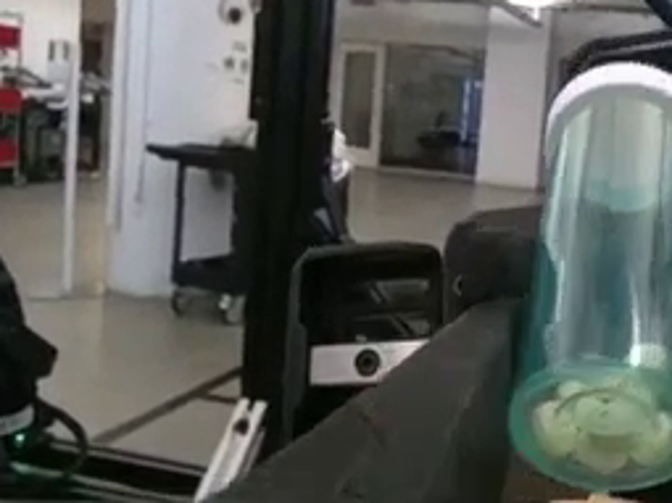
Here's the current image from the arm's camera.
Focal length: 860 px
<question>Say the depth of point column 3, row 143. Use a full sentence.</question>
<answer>Point column 3, row 143 sits 579.9 centimeters from the camera.</answer>
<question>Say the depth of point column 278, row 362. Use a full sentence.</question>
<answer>Point column 278, row 362 sits 58.6 centimeters from the camera.</answer>
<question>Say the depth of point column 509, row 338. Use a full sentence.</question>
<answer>Point column 509, row 338 sits 9.4 centimeters from the camera.</answer>
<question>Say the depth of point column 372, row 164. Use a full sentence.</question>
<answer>Point column 372, row 164 sits 514.7 centimeters from the camera.</answer>
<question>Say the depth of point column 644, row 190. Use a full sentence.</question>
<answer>Point column 644, row 190 sits 10.2 centimeters from the camera.</answer>
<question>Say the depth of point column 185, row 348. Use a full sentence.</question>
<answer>Point column 185, row 348 sits 376.2 centimeters from the camera.</answer>
